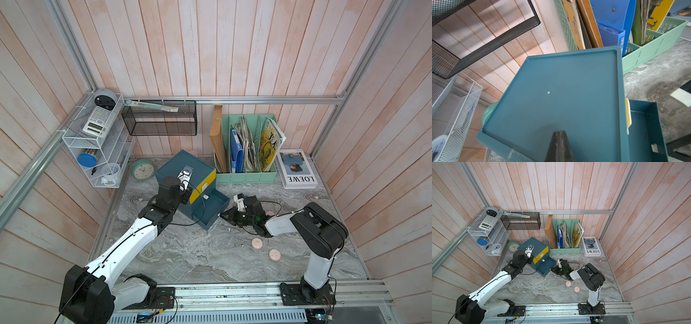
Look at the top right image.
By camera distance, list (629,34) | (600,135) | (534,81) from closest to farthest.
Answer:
(600,135) → (534,81) → (629,34)

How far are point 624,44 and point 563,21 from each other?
0.766 feet

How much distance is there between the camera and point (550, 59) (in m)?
0.190

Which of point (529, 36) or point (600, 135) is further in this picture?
point (529, 36)

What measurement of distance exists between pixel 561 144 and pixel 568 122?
33 millimetres

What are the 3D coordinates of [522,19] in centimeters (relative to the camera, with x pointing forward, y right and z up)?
(36.0, -14.6, 23.6)

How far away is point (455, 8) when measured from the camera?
21.2cm

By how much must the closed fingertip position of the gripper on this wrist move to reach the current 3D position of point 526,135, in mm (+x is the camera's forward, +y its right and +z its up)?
(21, -42, -13)

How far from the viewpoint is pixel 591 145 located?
0.283 ft

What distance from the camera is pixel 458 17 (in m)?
0.305

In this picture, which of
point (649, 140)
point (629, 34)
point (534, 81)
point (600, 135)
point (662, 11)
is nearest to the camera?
point (600, 135)

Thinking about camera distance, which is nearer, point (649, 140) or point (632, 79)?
point (649, 140)

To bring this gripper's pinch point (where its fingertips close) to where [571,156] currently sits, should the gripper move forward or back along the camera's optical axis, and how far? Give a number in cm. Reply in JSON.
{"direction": "back", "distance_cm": 3.2}

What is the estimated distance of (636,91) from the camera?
0.300 metres

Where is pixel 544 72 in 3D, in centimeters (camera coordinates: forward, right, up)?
(17.4, -2.8, 1.8)

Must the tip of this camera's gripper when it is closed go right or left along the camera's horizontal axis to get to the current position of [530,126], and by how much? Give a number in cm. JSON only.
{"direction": "left", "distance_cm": 3.8}

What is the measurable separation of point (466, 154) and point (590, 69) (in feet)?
1.827

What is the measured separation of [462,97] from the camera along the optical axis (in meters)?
0.425

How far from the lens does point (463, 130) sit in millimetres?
299

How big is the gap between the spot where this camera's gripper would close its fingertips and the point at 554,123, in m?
0.017

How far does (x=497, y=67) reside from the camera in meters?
0.440

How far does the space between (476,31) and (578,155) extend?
482 mm

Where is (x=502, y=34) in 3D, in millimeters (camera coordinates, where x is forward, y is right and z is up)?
(317, -199, 157)

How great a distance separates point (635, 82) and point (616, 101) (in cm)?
30.0

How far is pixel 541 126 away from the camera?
0.379ft

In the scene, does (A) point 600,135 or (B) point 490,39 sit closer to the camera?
(A) point 600,135

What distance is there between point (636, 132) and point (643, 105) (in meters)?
0.070
